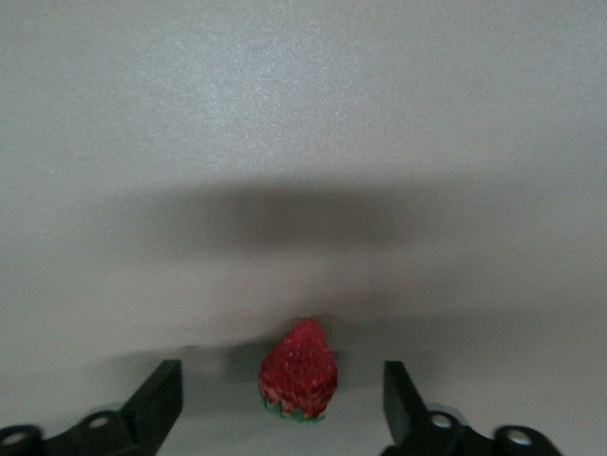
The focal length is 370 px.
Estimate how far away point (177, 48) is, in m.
0.134
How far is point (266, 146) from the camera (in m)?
0.143
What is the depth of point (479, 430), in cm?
17.4
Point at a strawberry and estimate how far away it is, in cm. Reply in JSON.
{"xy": [298, 372], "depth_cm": 14.1}
